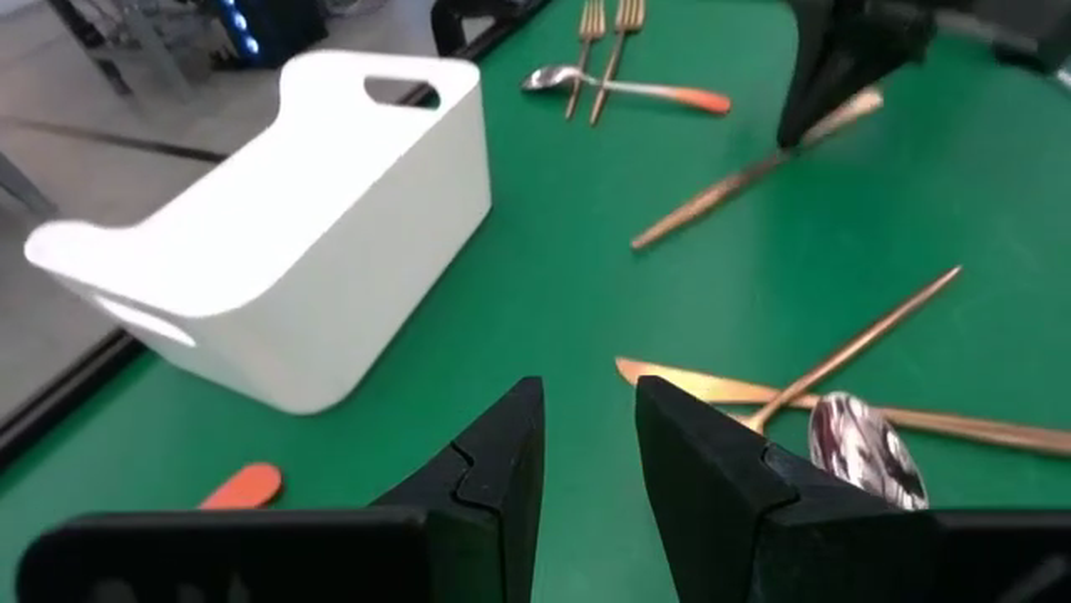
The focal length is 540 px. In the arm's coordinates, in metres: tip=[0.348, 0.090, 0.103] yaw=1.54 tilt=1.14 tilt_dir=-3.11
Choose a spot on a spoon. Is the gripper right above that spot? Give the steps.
Spoon: at (847, 444)
Spot straight below the gripper: (614, 585)
Error right in the picture ≈ 0.083 m
Error up in the picture ≈ 0.034 m
Picture right, in the arm's axes = (cos(yaw), sin(yaw)) = (cos(1.54), sin(1.54)) = (0.031, 1.000)
Picture up, in the arm's axes = (-sin(yaw), cos(yaw)) = (-1.000, 0.031)
Move = error right × picture right + error up × picture up = 0.083 × (0.031, 1.000) + 0.034 × (-1.000, 0.031) = (-0.031, 0.084) m
Target = tip + move = (0.348, 0.090) + (-0.031, 0.084) = (0.317, 0.174) m
Length of the move = √((-0.031)² + 0.084²) = 0.090 m
Lined up (within 0.02 m)? 0.090 ≥ 0.02, so no
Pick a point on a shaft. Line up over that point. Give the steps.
Shaft: at (720, 186)
Spot straight below the gripper: (614, 585)
Error right in the picture ≈ 0.082 m
Error up in the picture ≈ 0.214 m
Picture right, in the arm's axes = (cos(yaw), sin(yaw)) = (cos(1.54), sin(1.54)) = (0.031, 1.000)
Picture up, in the arm's axes = (-sin(yaw), cos(yaw)) = (-1.000, 0.031)
Move = error right × picture right + error up × picture up = 0.082 × (0.031, 1.000) + 0.214 × (-1.000, 0.031) = (-0.211, 0.089) m
Target = tip + move = (0.348, 0.090) + (-0.211, 0.089) = (0.137, 0.179) m
Length of the move = √((-0.211)² + 0.089²) = 0.229 m
Lined up before moving (within 0.02 m)? 0.229 ≥ 0.02, so no
